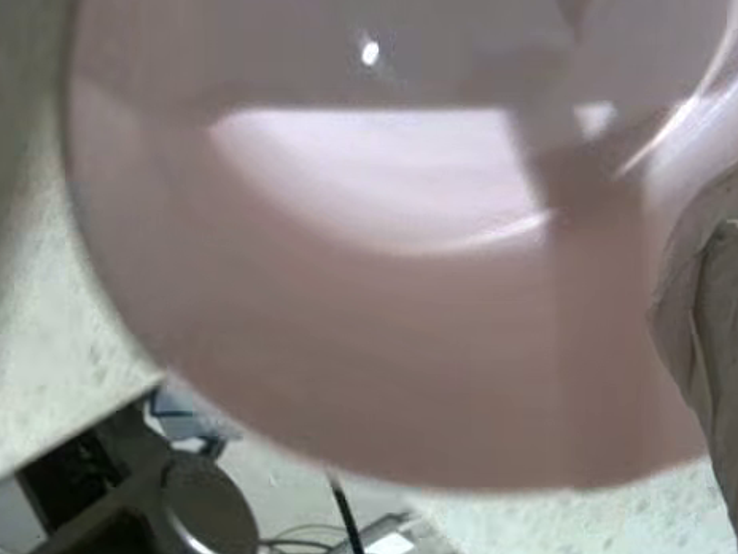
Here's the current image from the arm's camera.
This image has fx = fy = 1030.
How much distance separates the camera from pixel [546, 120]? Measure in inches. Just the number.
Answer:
6.5
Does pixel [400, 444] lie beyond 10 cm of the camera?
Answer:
yep
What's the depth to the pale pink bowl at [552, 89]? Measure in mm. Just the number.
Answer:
161
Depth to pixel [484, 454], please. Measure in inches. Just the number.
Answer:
6.0
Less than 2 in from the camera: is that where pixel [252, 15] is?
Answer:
nope
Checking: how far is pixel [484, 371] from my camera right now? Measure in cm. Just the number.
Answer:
16.2
